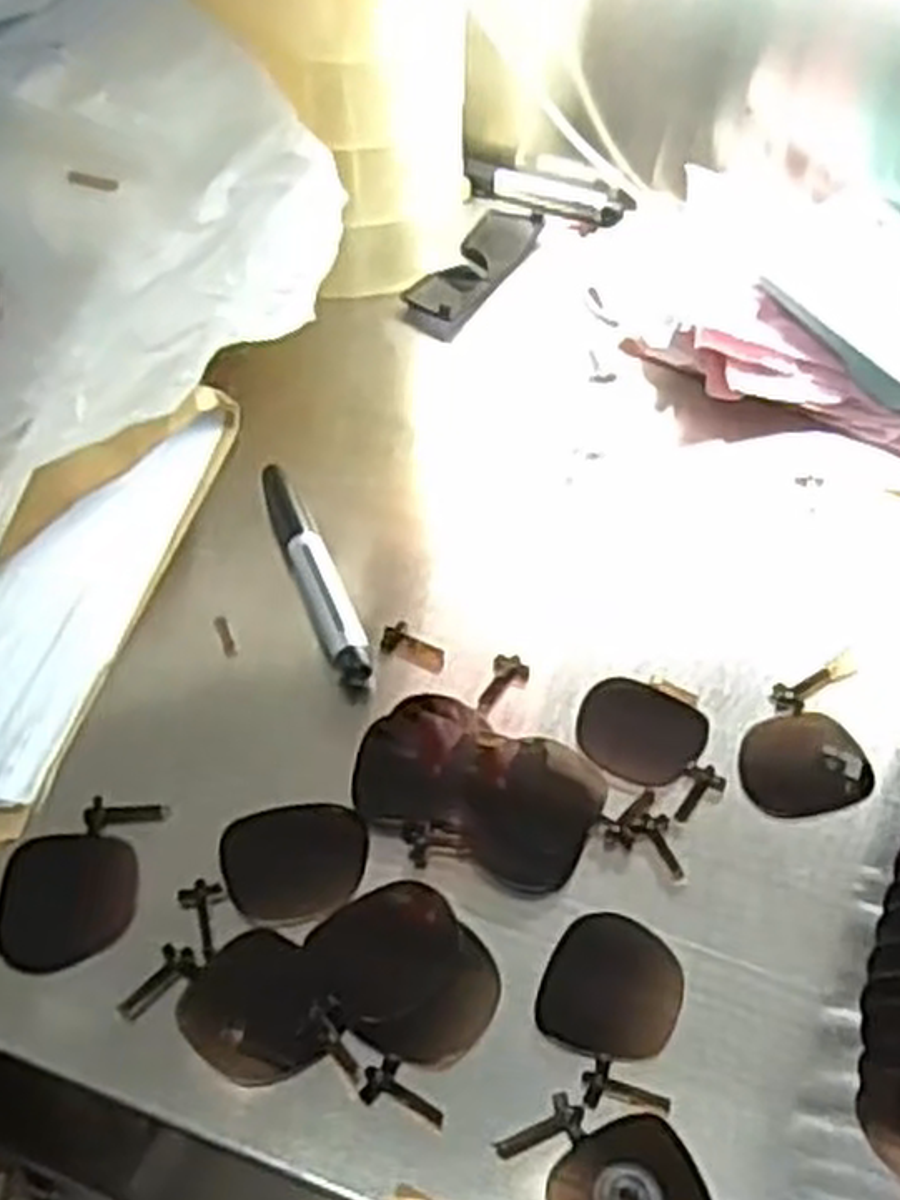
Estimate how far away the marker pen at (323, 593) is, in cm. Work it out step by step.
Opposite edges: (265, 465), (366, 693)
Real size parallel to the image plane ≈ 11.2 cm
Size in pixels = √((366 - 265)² + (693 - 465)²) = 249 px
Focal length ≈ 1270 px
Depth = focal length · real size / size in pixels = 1270 · 11.2 / 249 = 57.1 cm
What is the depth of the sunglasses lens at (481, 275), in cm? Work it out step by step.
Opposite edges: (531, 213), (421, 333)
Real size parallel to the image plane ≈ 9.6 cm
Size in pixels = √((531 - 421)² + (333 - 213)²) = 163 px
Depth = focal length · real size / size in pixels = 1270 · 9.6 / 163 = 74.8 cm
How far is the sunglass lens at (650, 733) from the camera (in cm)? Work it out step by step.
Opposite edges: (574, 731), (710, 731)
Real size parallel to the image plane ≈ 5.6 cm
Size in pixels = 710 - 574 = 136 px
Depth = focal length · real size / size in pixels = 1270 · 5.6 / 136 = 52.3 cm
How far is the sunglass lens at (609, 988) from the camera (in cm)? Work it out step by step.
Opposite edges: (538, 988), (685, 988)
Real size parallel to the image plane ≈ 5.2 cm
Size in pixels = 685 - 538 = 147 px
Depth = focal length · real size / size in pixels = 1270 · 5.2 / 147 = 44.9 cm
